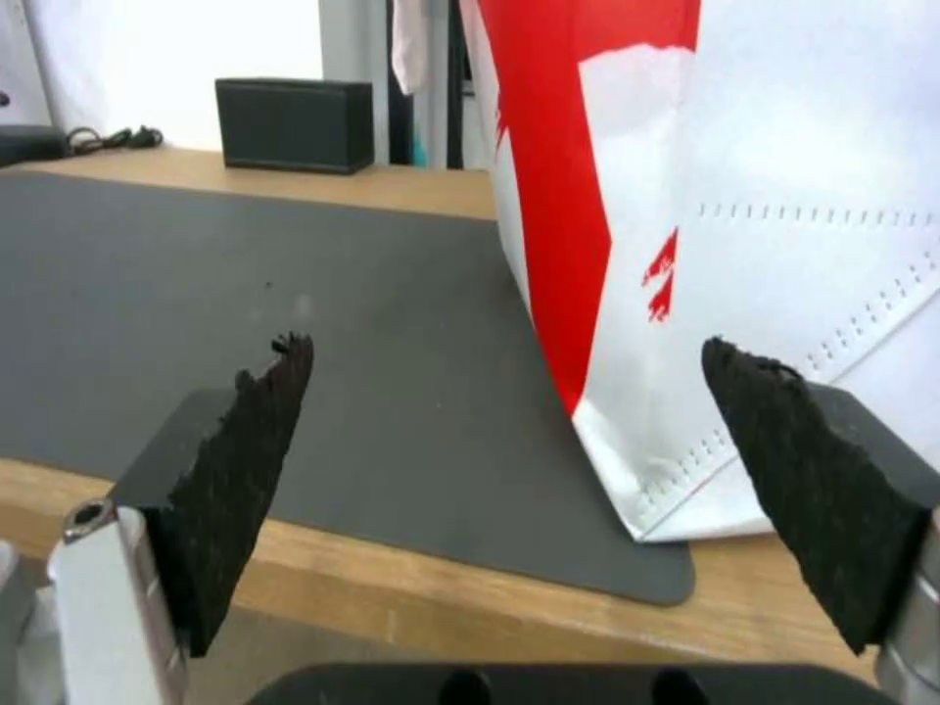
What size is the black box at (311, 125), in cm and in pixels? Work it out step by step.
Physical span ≈ 22.8 cm
Endpoints: (220, 123), (373, 128)
Span in pixels = √((373 − 220)² + (128 − 123)²) = 153 px
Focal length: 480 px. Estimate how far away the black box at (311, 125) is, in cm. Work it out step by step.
Depth = focal length × physical span ÷ span in pixels = 480 × 22.8 ÷ 153 = 71.5 cm
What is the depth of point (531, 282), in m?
0.22
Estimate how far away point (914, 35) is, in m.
0.15
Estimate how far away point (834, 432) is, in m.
0.09
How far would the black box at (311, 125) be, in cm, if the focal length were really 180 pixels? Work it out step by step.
Depth = focal length × physical span ÷ span in pixels = 180 × 22.8 ÷ 153 = 26.8 cm
